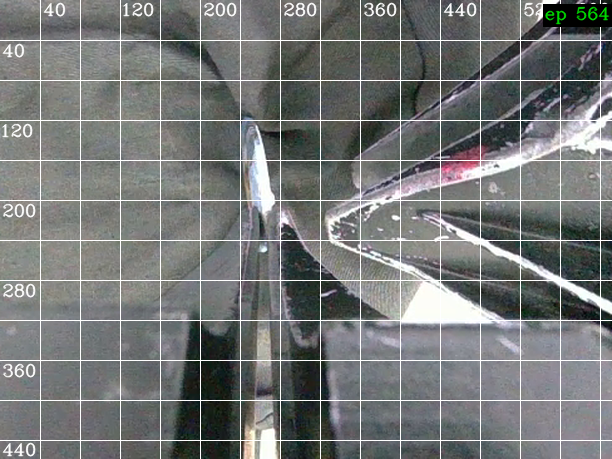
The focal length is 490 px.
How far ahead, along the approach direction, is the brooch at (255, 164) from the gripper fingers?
1.7 cm.
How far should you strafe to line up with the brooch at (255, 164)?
0.3 cm to the left.
